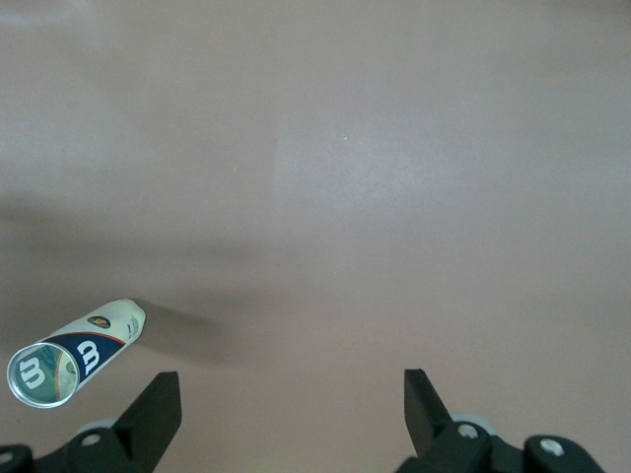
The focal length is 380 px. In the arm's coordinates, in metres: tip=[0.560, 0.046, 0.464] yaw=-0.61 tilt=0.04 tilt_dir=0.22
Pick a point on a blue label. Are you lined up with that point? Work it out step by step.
Blue label: at (91, 349)
Where the gripper would land: (301, 249)
Error right in the picture ≈ -0.271 m
Error up in the picture ≈ -0.109 m
Picture right, in the arm's axes = (cos(yaw), sin(yaw)) = (cos(-0.61), sin(-0.61)) = (0.820, -0.573)
Picture up, in the arm's axes = (-sin(yaw), cos(yaw)) = (0.573, 0.820)
Move = error right × picture right + error up × picture up = -0.271 × (0.820, -0.573) + (-0.109) × (0.573, 0.820) = (-0.285, 0.066) m
Goal = tip + move = (0.560, 0.046) + (-0.285, 0.066) = (0.275, 0.112) m
Distance to move = √((-0.285)² + 0.066²) = 0.293 m
Lined up (within 0.02 m)? 0.293 ≥ 0.02, so no
